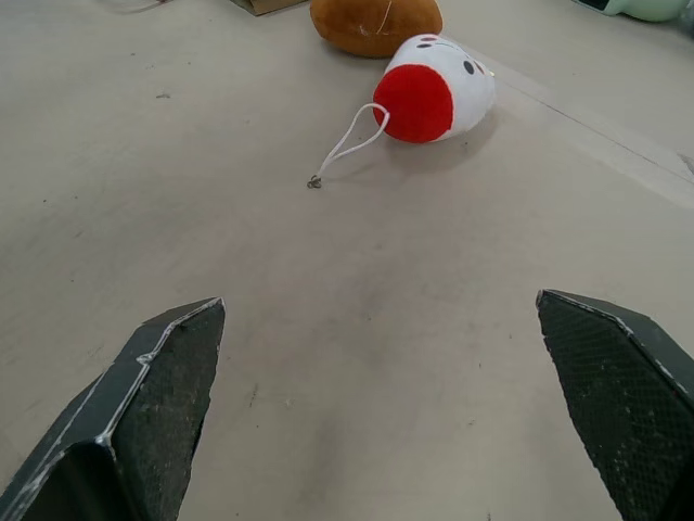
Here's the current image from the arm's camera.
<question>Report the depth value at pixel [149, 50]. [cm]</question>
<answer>28.9 cm</answer>
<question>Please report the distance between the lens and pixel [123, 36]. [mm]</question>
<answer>297 mm</answer>
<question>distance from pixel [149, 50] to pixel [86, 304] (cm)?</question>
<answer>19.9 cm</answer>
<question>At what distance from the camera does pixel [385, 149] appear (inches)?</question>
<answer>9.9 in</answer>
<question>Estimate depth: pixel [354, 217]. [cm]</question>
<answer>21.8 cm</answer>
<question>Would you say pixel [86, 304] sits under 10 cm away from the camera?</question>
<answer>No</answer>
